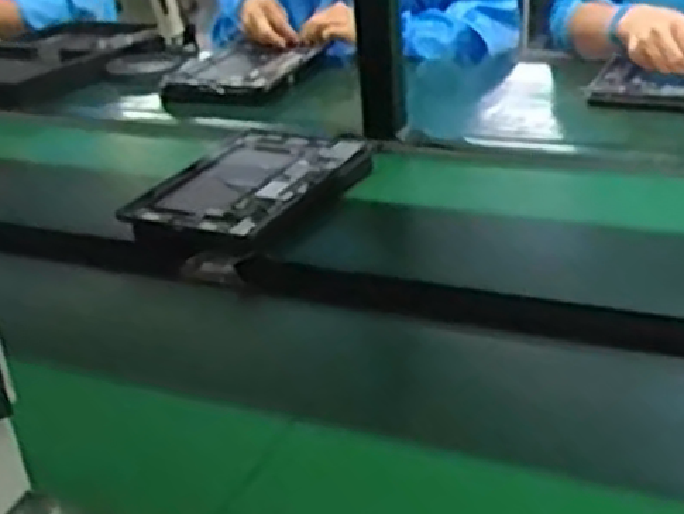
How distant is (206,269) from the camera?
0.885 metres

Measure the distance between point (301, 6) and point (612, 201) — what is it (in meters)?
0.832

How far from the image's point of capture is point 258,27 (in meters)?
1.455

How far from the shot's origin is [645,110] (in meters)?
1.180

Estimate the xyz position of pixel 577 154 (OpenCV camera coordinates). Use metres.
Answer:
(0.270, -0.117, 1.094)

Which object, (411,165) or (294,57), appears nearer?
(411,165)

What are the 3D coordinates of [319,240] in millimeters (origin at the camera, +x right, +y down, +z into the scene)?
(-22, -16, 938)

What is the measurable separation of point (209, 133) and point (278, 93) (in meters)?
0.155

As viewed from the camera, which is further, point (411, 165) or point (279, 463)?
point (411, 165)

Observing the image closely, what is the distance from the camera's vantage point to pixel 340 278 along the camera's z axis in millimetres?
838

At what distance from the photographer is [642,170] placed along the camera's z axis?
104.3cm

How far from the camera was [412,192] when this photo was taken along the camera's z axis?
1.068 m

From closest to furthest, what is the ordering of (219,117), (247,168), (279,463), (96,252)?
(279,463)
(96,252)
(247,168)
(219,117)

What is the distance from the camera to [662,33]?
1164 millimetres

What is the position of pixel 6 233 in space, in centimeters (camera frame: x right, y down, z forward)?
(-33.9, -2.4, 98.0)

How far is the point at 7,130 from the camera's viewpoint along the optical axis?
1326 millimetres

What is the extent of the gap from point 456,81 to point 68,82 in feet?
1.926

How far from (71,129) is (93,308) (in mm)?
499

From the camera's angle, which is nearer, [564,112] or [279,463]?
[279,463]

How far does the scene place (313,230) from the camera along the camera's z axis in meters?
0.950

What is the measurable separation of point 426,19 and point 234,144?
19.90 inches

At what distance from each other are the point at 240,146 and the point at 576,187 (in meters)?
0.386

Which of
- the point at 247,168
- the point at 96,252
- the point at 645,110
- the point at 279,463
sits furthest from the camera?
the point at 645,110
